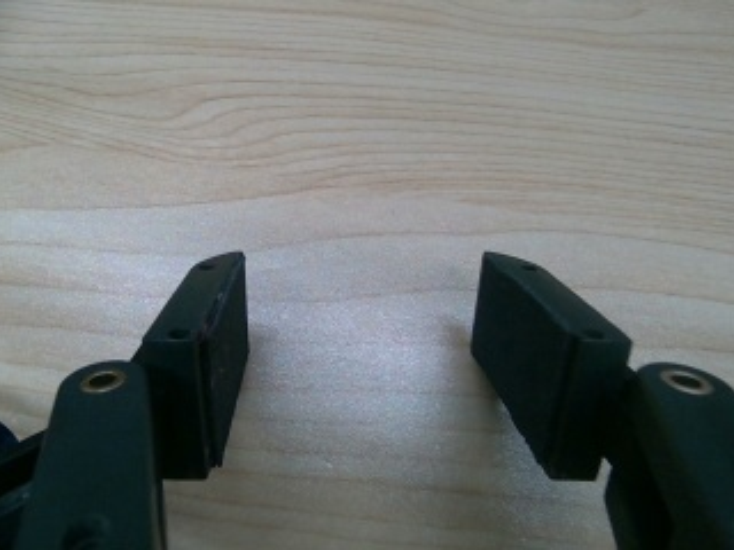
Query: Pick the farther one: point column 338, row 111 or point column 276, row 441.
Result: Between point column 338, row 111 and point column 276, row 441, the object deeper in the scene is point column 338, row 111.
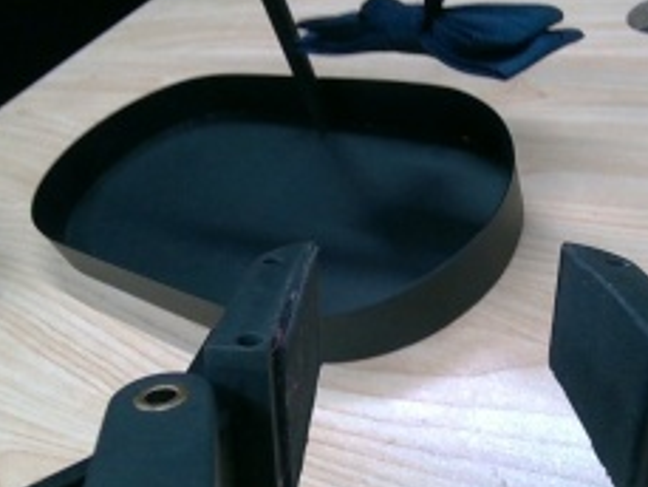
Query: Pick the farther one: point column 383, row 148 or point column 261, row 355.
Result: Between point column 383, row 148 and point column 261, row 355, the object deeper in the scene is point column 383, row 148.
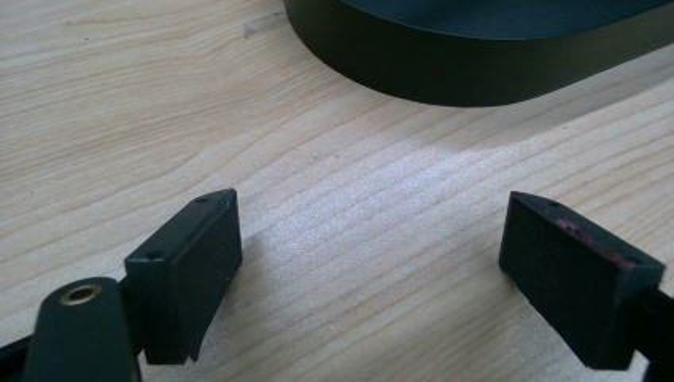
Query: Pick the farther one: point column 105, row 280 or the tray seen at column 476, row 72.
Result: Between point column 105, row 280 and the tray seen at column 476, row 72, the object deeper in the scene is the tray seen at column 476, row 72.
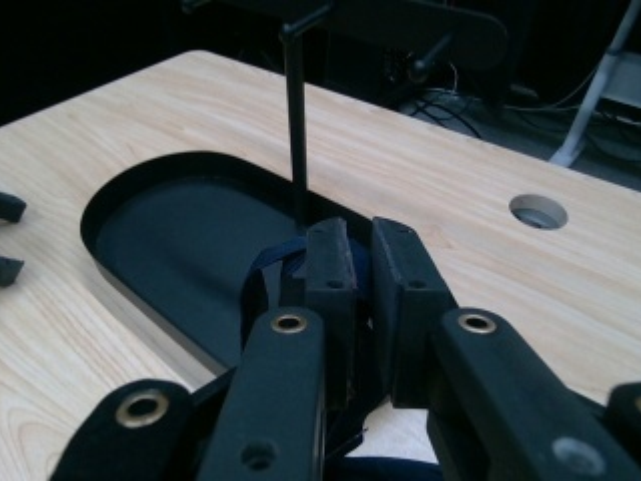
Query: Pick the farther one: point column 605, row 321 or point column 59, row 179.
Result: Between point column 605, row 321 and point column 59, row 179, the object deeper in the scene is point column 59, row 179.
